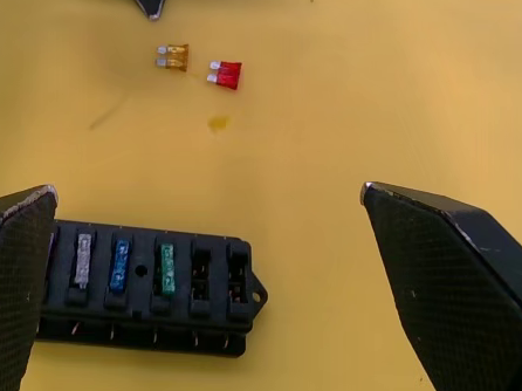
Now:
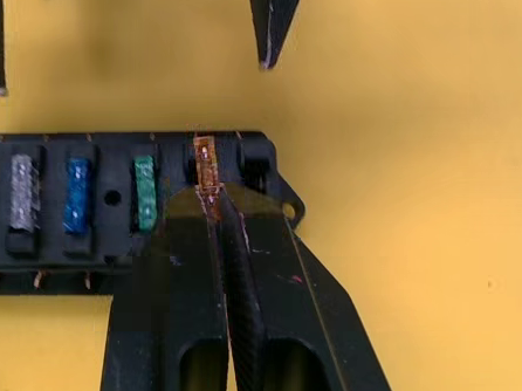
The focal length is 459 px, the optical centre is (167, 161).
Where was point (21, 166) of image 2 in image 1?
[84, 241]
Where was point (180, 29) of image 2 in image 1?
[187, 161]
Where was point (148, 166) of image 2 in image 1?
[169, 250]
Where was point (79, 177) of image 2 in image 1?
[122, 253]
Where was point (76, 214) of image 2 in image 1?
[119, 278]
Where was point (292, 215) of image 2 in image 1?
[258, 300]
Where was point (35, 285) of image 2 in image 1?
[72, 332]
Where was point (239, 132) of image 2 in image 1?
[226, 237]
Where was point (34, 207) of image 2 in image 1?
[88, 271]
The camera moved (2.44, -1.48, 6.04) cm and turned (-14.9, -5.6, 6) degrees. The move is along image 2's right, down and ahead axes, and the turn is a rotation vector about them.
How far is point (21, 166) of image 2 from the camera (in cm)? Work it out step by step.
In image 1: (84, 241)
Lens distortion: small
With the camera's turn undone = (84, 241) rotated by (14.9, 5.6, -6) degrees = (133, 126)
Parallax in x = 133 - 21 = 112 px
Pixels from centre = 133 - 167 = -34 px
Depth = (focal length * move right - pixels from centre * move ahead) / parallax = (459 * 2.44 - (-34) * 6.04) / 112 = (1119.96 - (-205.36)) / 112 = 1325.32 / 112 = 11.8 cm
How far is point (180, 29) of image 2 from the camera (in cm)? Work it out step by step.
In image 1: (187, 161)
Lens distortion: small
With the camera's turn undone = (187, 161) rotated by (14.9, 5.6, -6) degrees = (227, 34)
Parallax in x = 227 - 180 = 47 px
Pixels from centre = 227 - 167 = 60 px
Depth = (focal length * move right - pixels from centre * move ahead) / parallax = (459 * 2.44 - 60 * 6.04) / 47 = (1119.96 - 362.4) / 47 = 757.56 / 47 = 16.1 cm
